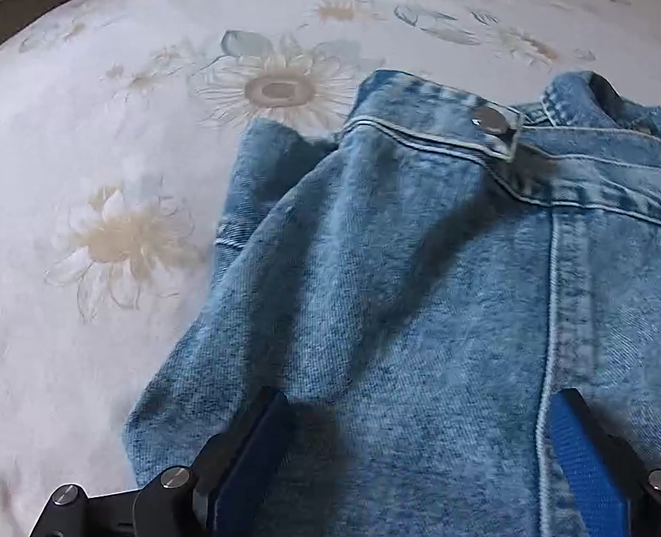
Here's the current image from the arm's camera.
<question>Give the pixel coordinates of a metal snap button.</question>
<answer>(487, 117)</answer>
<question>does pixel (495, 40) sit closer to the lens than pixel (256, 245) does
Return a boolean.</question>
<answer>false</answer>
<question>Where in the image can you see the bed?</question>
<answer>(75, 166)</answer>
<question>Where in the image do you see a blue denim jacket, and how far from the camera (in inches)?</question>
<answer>(445, 267), 5 inches</answer>
